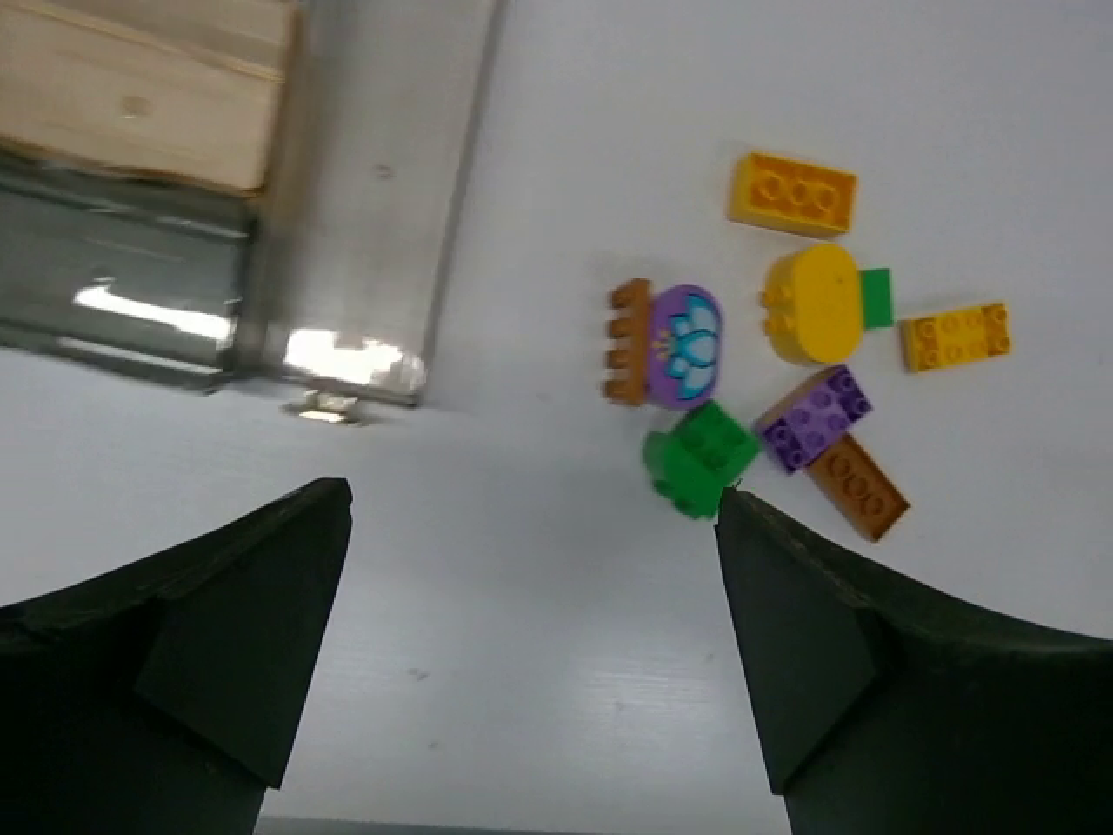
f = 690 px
Q1. Please say whether the yellow rounded brick at column 813, row 287 is narrow enough for gripper fingers that open to 100 millimeters.
A1. yes

Q2. Where is the purple brick at column 828, row 407 vertically in the frame compared to the green brick at column 875, row 279, up or down?
A2. down

Q3. Would the purple brick at column 828, row 407 be too wide to fit between fingers spread 18 millimeters apart?
A3. yes

Q4. Along the camera's axes, how far is it from the yellow rounded brick at column 813, row 287 to the green brick at column 875, row 279 in each of left/right, up/down and forward/back?
A4. 36 millimeters right, then 6 millimeters up, then 7 millimeters forward

